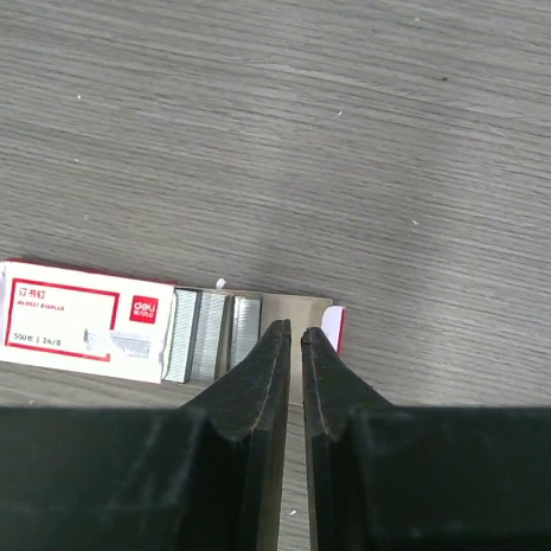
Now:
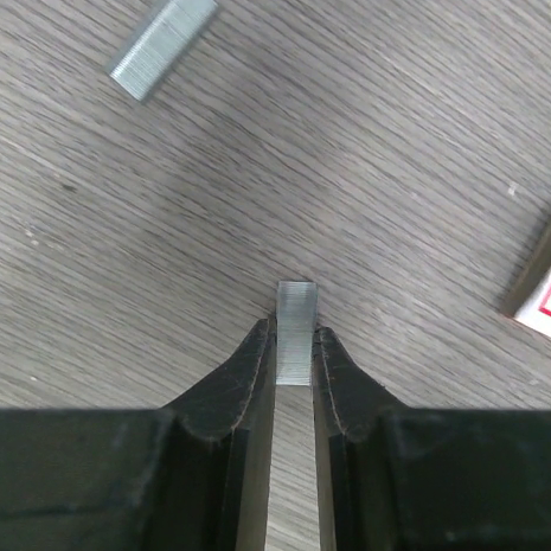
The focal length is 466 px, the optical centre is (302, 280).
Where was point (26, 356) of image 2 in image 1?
out of view
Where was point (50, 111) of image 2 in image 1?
out of view
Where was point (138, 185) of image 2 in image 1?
out of view
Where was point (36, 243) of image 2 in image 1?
out of view
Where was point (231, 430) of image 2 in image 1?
on the gripper
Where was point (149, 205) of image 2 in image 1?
out of view
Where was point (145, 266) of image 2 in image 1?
out of view
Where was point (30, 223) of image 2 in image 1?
out of view
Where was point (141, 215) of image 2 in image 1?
out of view
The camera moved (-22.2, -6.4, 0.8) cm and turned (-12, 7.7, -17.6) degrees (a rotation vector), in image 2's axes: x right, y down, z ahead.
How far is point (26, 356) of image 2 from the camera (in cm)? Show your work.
In image 1: out of view, so can't triangulate
Depth ≈ 14.9 cm
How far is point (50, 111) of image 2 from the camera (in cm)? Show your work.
In image 1: out of view, so can't triangulate
Depth ≈ 13.3 cm
